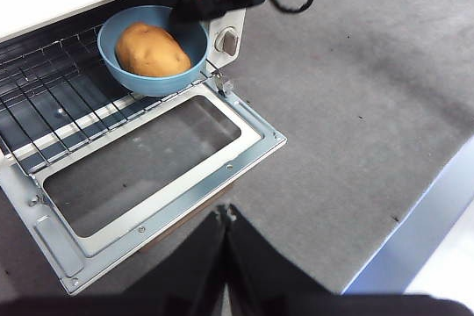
tcp to the blue bowl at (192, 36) along the approach axis, how far
Give it in millimetres. No need to be exact. Format: JSON
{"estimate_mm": 386}

tcp to the potato along the approach axis, how far
Give it in millimetres. No need to be exact. Format: JSON
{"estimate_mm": 333}

With respect to the gripper, is the potato located on the left or on the right? Format: JSON
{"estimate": "left"}

